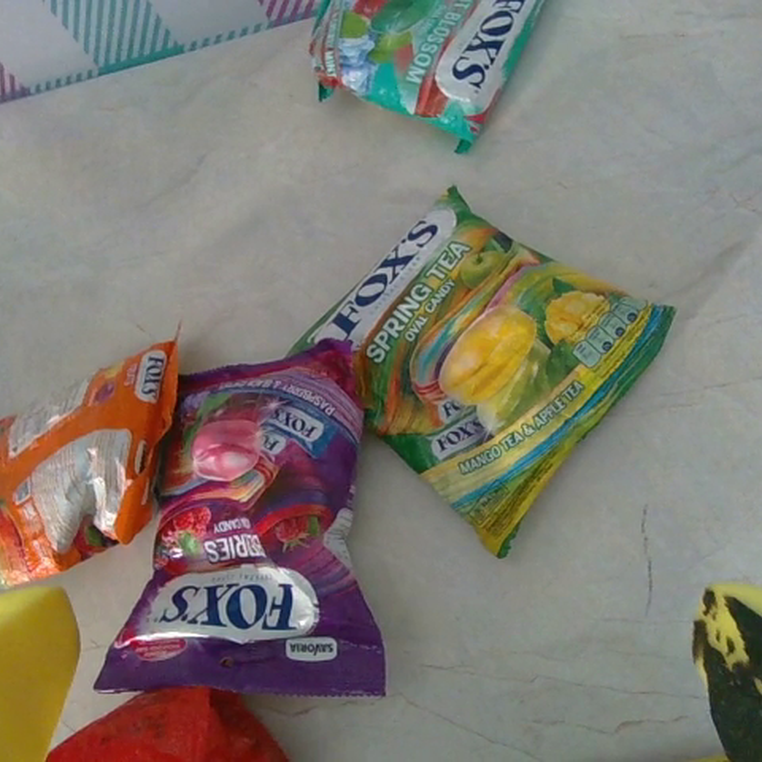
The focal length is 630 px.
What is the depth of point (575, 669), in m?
0.257
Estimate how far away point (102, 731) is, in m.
0.262
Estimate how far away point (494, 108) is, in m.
0.380
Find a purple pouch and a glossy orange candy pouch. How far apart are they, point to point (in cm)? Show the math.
Purple pouch: at (246, 524), depth ≈ 28.3 cm
Glossy orange candy pouch: at (72, 469), depth ≈ 30.9 cm
Offset across the image ≈ 9.5 cm
Depth offset = 30.9 - 28.3 = 2.6 cm
Distance = sqrt(offset across the image^2 + depth offset^2) = sqrt(9.5^2 + 2.6^2) = 9.8 cm
